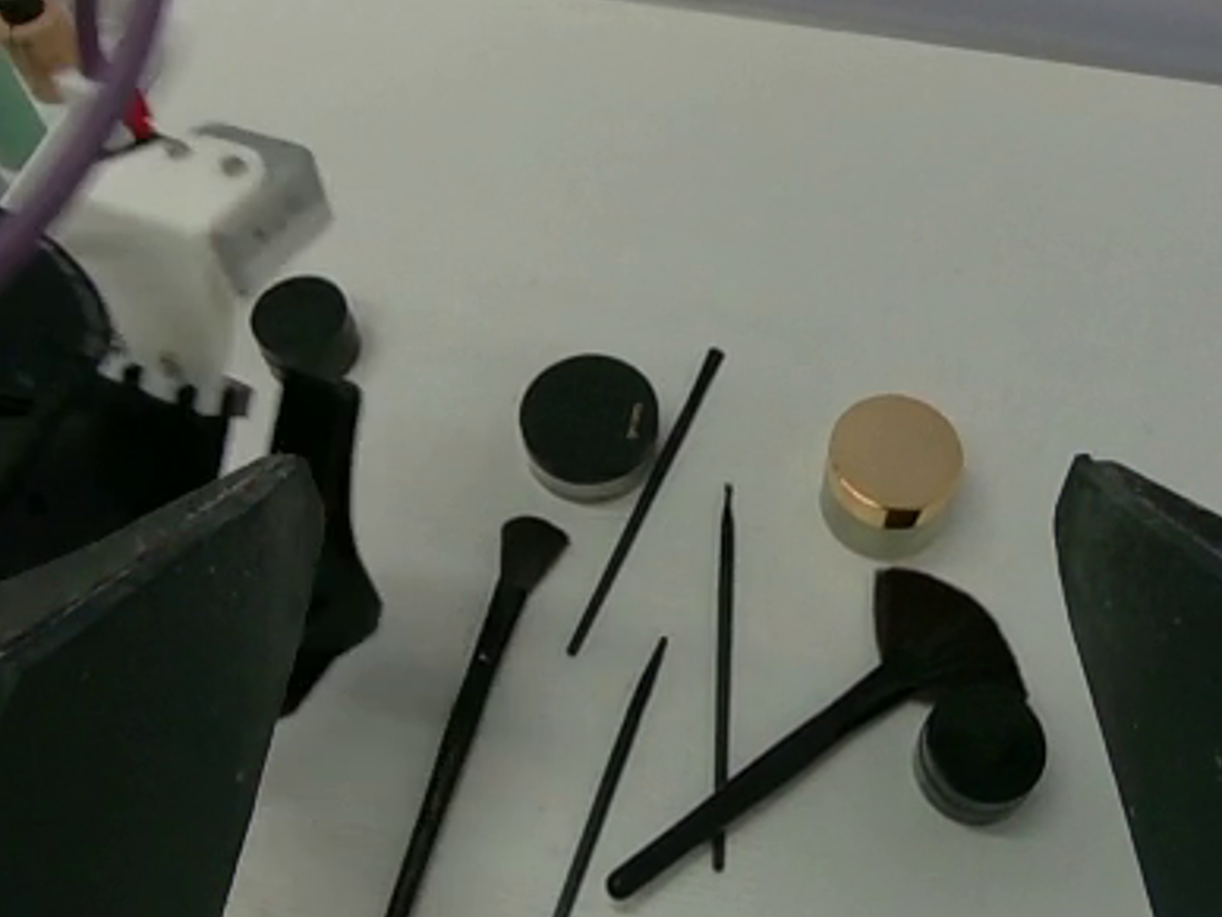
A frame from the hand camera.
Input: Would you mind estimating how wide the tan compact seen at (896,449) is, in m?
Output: 0.052m
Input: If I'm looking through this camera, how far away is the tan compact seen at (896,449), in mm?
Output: 513mm
